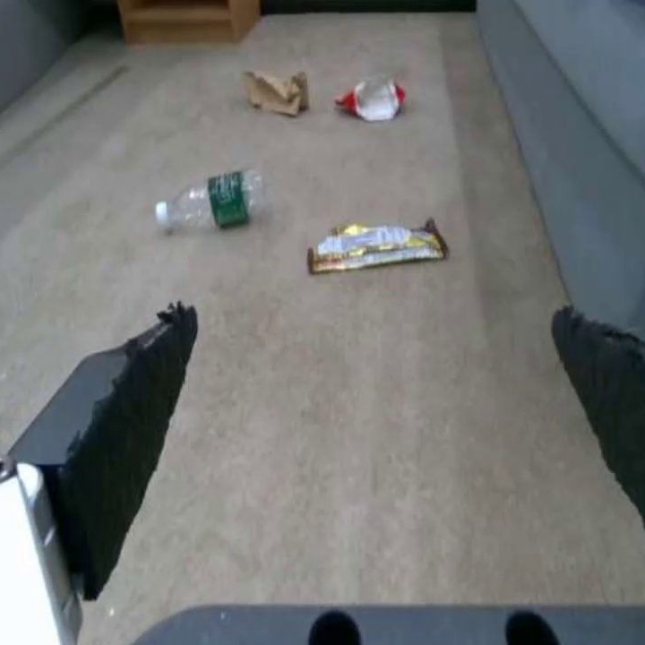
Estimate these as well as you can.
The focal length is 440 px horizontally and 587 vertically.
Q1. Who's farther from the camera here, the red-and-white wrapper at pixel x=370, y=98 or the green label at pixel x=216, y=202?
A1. red-and-white wrapper

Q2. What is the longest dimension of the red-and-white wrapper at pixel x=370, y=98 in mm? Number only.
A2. 162

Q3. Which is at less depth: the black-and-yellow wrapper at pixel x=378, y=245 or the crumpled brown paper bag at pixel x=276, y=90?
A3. black-and-yellow wrapper

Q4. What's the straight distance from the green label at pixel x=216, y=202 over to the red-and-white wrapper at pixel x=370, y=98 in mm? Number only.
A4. 466

